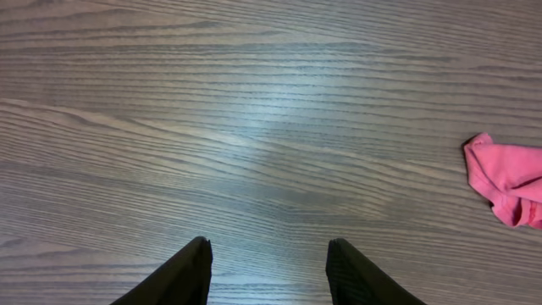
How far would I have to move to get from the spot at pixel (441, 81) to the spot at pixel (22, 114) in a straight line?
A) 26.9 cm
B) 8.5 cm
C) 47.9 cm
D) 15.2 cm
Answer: C
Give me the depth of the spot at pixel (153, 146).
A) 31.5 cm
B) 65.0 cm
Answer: A
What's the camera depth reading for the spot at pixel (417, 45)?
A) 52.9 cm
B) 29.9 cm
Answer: B
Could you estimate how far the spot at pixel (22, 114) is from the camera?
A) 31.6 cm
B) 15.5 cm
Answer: A
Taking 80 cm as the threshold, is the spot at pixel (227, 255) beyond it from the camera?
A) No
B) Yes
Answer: A
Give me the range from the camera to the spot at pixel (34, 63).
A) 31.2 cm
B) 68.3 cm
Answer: A
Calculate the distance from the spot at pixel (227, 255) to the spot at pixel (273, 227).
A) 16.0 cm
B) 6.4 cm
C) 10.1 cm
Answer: B
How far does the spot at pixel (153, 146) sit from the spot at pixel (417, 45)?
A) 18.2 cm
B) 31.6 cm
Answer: B
